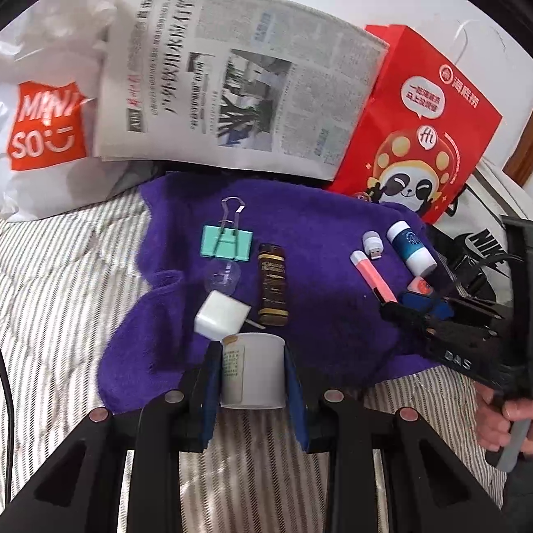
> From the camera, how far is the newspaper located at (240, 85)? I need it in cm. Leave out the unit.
18.2
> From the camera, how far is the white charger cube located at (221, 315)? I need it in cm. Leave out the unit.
16.1
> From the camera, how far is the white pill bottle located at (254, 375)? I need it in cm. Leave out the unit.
9.6
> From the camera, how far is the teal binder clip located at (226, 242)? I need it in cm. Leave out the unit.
21.7
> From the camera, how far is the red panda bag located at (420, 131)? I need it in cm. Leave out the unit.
21.8
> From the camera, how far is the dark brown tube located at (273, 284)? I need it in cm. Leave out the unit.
20.5
